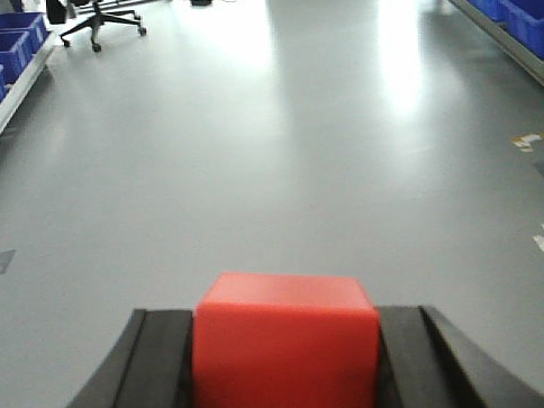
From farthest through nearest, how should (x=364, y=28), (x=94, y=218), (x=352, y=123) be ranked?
(x=364, y=28)
(x=352, y=123)
(x=94, y=218)

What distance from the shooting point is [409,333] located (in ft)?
0.324

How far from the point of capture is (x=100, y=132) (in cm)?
275.7

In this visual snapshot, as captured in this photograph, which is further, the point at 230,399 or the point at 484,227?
the point at 484,227

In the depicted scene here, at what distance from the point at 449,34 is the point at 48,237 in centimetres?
221.6

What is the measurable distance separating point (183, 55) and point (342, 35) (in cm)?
98.8

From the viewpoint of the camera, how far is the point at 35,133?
2891mm

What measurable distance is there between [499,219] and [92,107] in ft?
7.276

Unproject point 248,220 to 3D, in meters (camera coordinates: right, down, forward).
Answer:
(-0.081, 0.059, 1.918)

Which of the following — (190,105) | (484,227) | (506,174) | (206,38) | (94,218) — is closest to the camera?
(484,227)

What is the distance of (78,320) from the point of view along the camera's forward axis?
5.479 feet

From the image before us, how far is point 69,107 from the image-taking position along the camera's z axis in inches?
122.00

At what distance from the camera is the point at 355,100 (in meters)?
2.522

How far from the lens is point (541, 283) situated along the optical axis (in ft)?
4.760

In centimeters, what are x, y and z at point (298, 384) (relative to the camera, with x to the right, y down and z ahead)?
(0.5, 3.2, 9.8)

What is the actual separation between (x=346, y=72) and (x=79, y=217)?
1.476 m

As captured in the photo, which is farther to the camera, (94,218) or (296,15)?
(296,15)

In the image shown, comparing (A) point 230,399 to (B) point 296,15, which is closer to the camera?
(A) point 230,399

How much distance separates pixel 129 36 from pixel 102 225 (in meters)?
2.351

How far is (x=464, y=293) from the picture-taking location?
1.471 m

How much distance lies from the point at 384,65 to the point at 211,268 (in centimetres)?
155.3

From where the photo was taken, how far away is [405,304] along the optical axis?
1481 mm

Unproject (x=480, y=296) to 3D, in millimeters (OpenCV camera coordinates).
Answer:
(543, 241, 1454)
